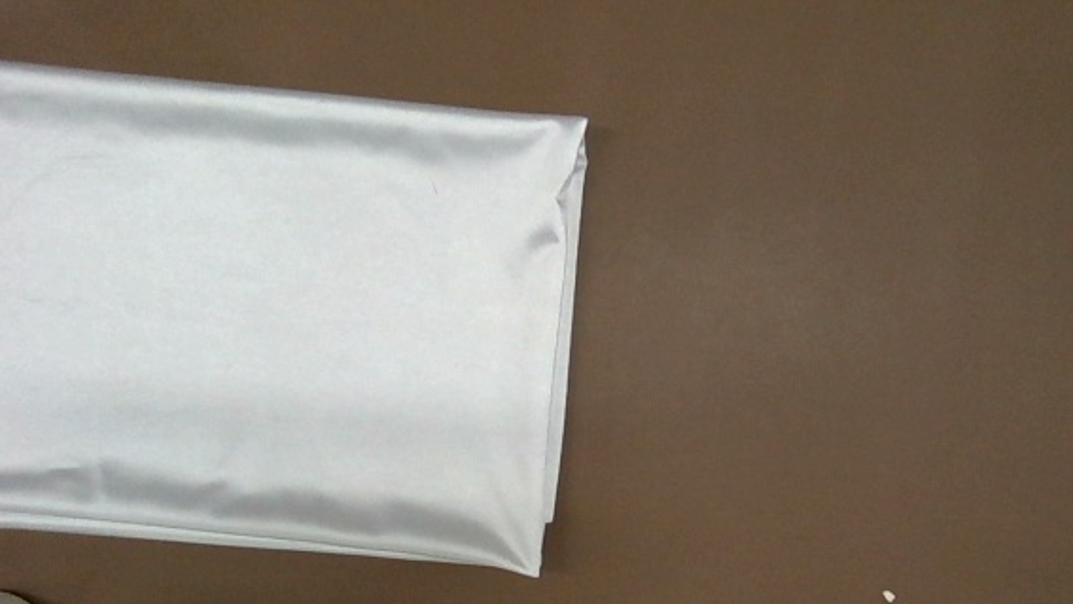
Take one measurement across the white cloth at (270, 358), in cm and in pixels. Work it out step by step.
Real size: about 34.8 cm
Endpoints: (253, 545), (296, 92)
Apparent size = sqrt((296 - 253)^2 + (545 - 92)^2) = 455 px
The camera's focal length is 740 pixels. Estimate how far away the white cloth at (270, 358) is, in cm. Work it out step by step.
Depth = focal length * real size / apparent size = 740 * 34.8 / 455 = 56.6 cm
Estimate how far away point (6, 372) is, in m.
0.560
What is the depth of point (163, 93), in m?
0.546
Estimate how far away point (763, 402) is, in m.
0.578
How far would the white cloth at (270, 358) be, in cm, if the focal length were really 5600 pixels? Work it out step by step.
Depth = focal length * real size / apparent size = 5600 * 34.8 / 455 = 428.3 cm
